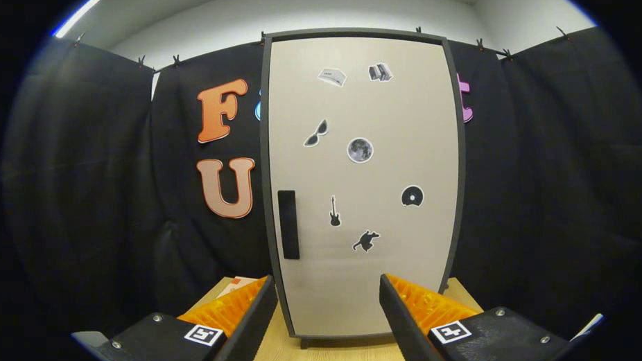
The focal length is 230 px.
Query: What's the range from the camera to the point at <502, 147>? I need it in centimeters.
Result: 76.8 cm
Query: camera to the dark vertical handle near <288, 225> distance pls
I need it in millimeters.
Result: 370 mm
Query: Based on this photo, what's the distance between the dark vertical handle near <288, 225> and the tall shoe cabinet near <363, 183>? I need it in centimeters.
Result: 14.8 cm
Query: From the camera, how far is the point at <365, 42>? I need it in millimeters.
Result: 339 mm
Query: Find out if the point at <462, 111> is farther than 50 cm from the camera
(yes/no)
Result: No
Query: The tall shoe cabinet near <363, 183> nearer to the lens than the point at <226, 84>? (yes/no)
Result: Yes
